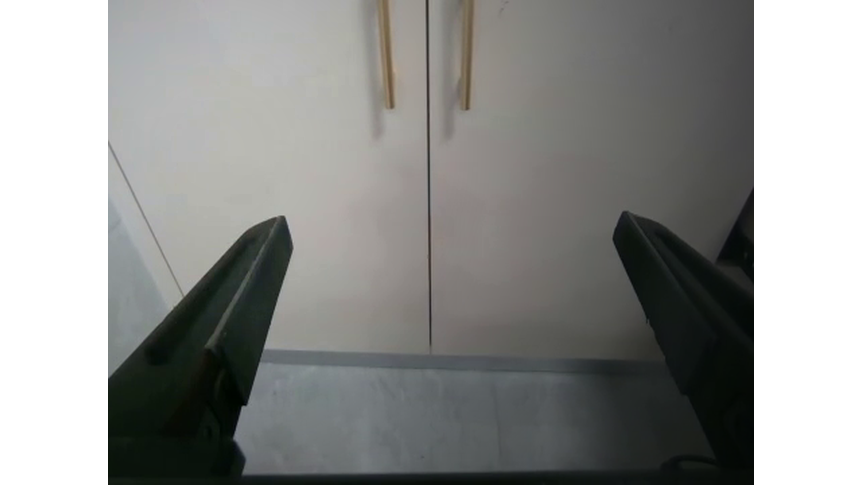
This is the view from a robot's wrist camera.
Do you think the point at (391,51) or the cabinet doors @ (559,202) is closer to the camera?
the point at (391,51)

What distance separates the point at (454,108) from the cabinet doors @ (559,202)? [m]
0.195 m

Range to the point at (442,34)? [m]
0.463 m

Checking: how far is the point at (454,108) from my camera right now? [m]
0.514 m

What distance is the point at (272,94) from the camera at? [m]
0.505 m

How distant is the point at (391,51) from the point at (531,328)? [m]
0.507 m

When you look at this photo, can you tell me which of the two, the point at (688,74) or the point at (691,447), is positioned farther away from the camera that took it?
the point at (691,447)

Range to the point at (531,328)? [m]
0.754 m

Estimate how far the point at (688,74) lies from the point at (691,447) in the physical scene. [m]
0.649 m

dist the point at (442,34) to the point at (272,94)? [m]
0.208 m

